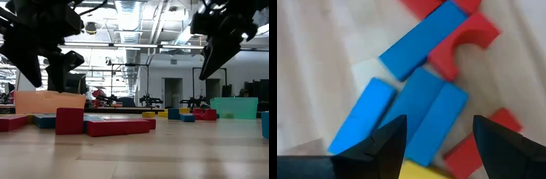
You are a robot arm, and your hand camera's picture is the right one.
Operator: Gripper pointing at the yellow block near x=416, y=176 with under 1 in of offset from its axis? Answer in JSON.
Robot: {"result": false}
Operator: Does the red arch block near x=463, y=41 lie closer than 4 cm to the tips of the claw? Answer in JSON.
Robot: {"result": false}
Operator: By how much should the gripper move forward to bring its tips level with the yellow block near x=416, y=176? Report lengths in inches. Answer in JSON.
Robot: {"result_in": 0.5}
